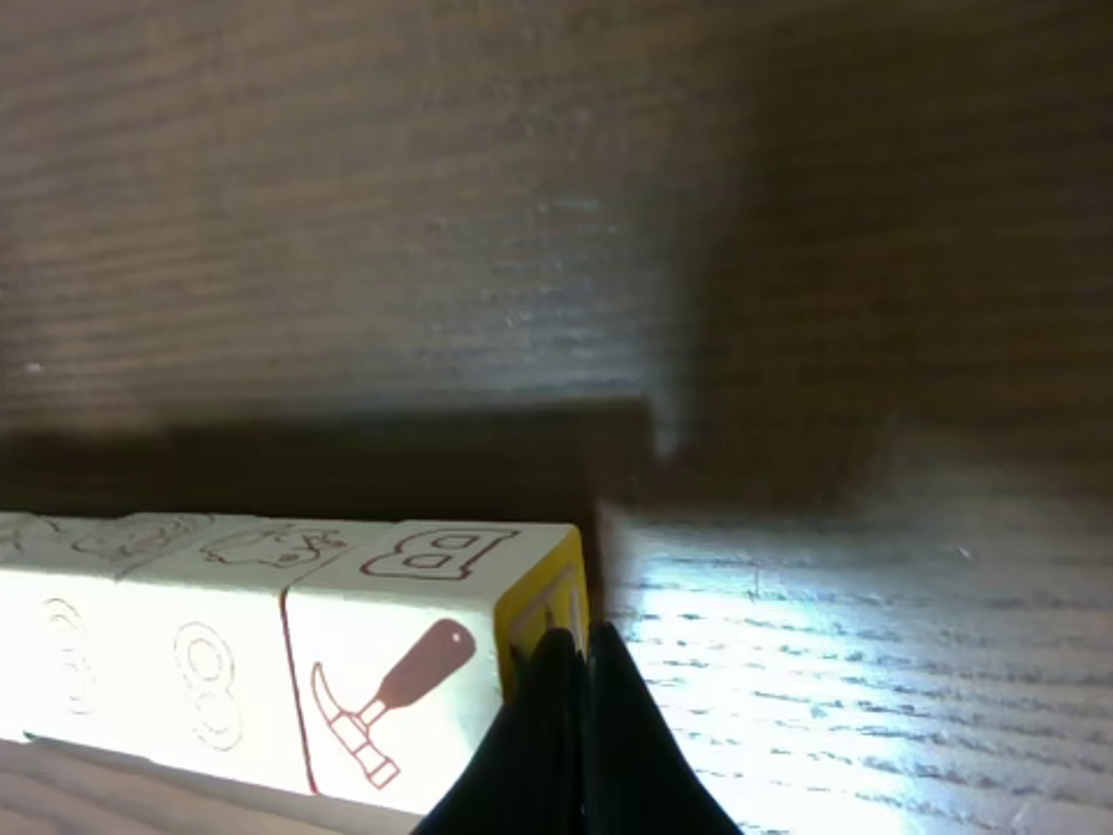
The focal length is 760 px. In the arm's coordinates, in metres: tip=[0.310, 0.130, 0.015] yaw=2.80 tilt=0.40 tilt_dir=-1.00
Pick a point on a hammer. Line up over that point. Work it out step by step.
Hammer: at (439, 652)
Going straight down, the gripper lands at: (611, 605)
Offset right in the image ≈ -0.012 m
Offset up in the image ≈ 0.007 m, ignoring height (the point only appears below the landing spot because of the viewpoint)
Image right, in the arm's axes = (cos(yaw), sin(yaw)) = (cos(2.80), sin(2.80)) = (-0.942, 0.335)
Image up, in the arm's axes = (-sin(yaw), cos(yaw)) = (-0.335, -0.942)
Move = offset right · image right + offset up · image up = -0.012 · (-0.942, 0.335) + 0.007 · (-0.335, -0.942) = (0.009, -0.011) m
Goal = tip + move = (0.310, 0.130) + (0.009, -0.011) = (0.319, 0.119) m
Distance to move = √(0.009² + (-0.011)²) = 0.014 m
Already lined up (within 0.02 m)? 0.014 < 0.02, so yes
